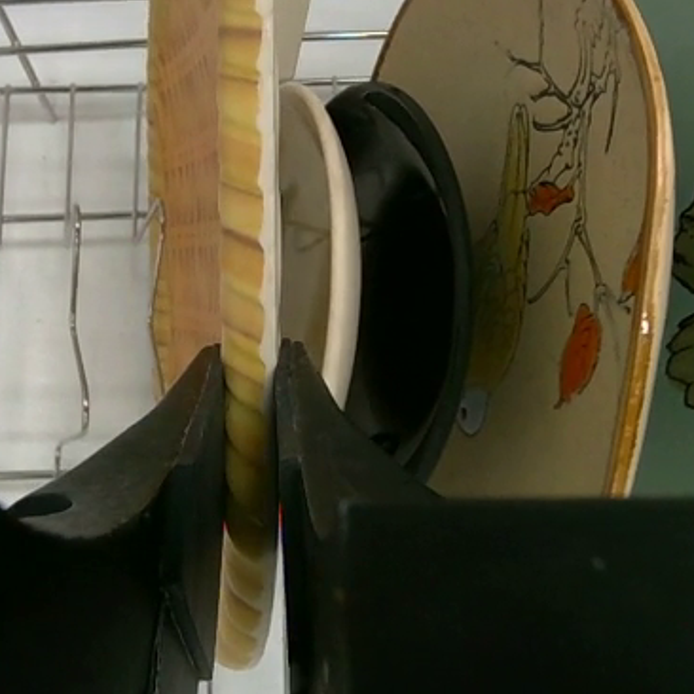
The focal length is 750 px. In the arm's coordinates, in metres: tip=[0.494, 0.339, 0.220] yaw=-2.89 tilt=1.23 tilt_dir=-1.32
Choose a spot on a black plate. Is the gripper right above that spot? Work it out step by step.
Black plate: pixel (416, 294)
Spot straight below the gripper: (256, 360)
Error right in the picture ≈ 0.042 m
Error up in the picture ≈ 0.031 m
Picture right, in the arm's axes = (cos(yaw), sin(yaw)) = (cos(-2.89), sin(-2.89)) = (-0.969, -0.249)
Picture up, in the arm's axes = (-sin(yaw), cos(yaw)) = (0.249, -0.969)
Move = error right × picture right + error up × picture up = 0.042 × (-0.969, -0.249) + 0.031 × (0.249, -0.969) = (-0.033, -0.040) m
New position = tip + move = (0.494, 0.339) + (-0.033, -0.040) = (0.461, 0.299) m
Length of the move = √((-0.033)² + (-0.040)²) = 0.052 m
Lined up (within 0.02 m)? 0.052 ≥ 0.02, so no
